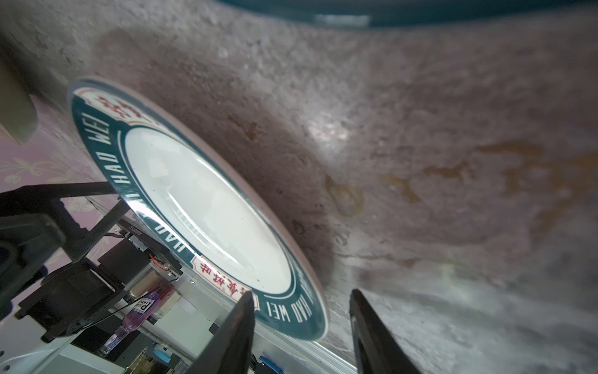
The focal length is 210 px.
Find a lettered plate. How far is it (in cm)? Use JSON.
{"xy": [194, 201], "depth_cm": 13.1}
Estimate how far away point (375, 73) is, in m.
0.045
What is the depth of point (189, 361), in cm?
106.1
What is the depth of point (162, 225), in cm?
17.4
